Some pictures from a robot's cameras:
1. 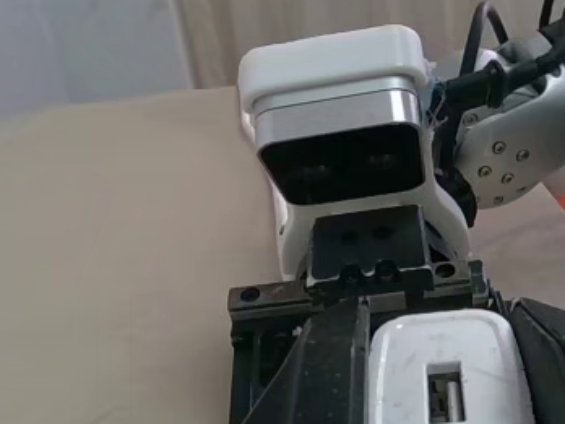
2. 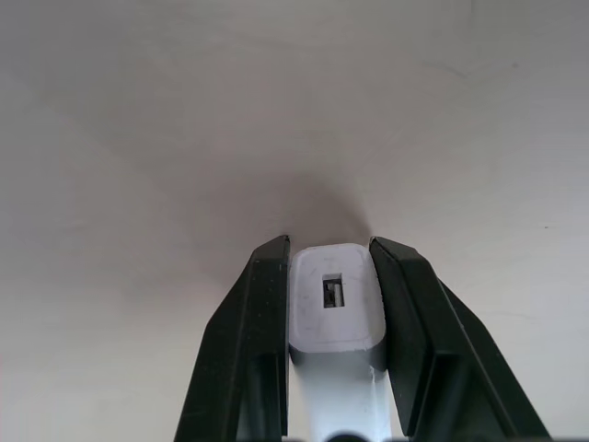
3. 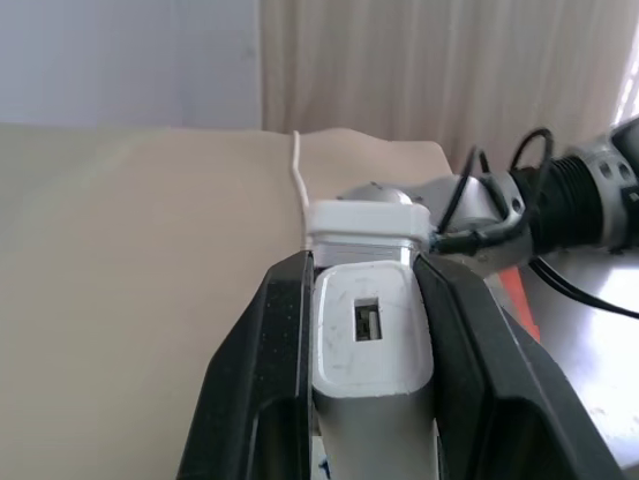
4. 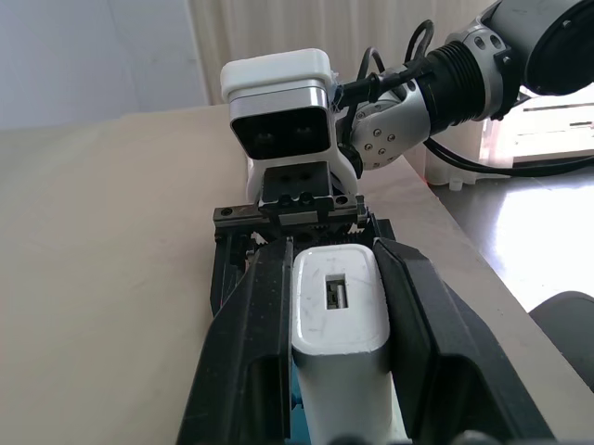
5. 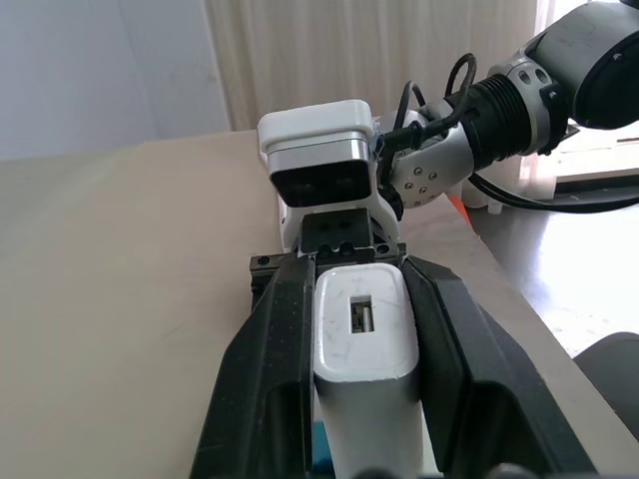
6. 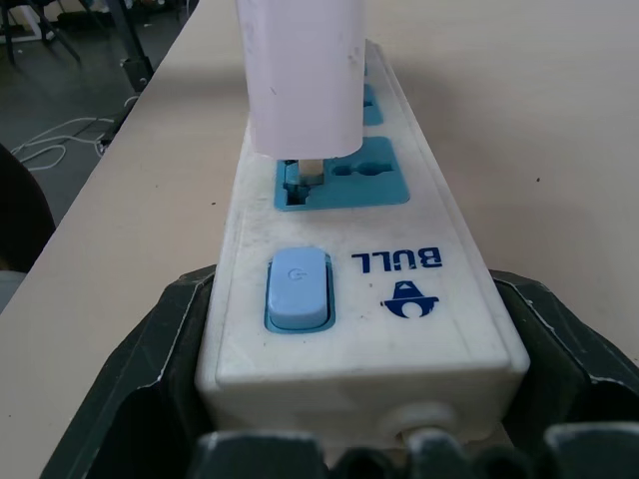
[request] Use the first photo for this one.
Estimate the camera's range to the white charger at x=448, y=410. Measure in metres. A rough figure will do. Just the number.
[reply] 0.08
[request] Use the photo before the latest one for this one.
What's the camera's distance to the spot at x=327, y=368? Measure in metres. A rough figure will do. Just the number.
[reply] 0.07
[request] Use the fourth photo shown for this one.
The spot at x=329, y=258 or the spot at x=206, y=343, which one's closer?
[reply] spot at x=206, y=343
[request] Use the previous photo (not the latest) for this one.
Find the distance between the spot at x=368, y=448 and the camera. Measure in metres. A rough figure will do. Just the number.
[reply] 0.08
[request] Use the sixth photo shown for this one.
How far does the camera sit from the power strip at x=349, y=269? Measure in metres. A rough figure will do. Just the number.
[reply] 0.08
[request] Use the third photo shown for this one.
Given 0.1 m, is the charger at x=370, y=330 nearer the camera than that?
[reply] yes
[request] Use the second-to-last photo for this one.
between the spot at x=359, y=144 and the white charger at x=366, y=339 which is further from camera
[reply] spot at x=359, y=144
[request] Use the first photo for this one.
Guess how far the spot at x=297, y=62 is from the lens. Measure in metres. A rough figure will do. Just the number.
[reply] 0.17
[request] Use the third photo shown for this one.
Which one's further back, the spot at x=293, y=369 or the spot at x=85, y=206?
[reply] spot at x=85, y=206
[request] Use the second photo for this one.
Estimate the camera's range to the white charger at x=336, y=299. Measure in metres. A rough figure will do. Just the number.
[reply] 0.08
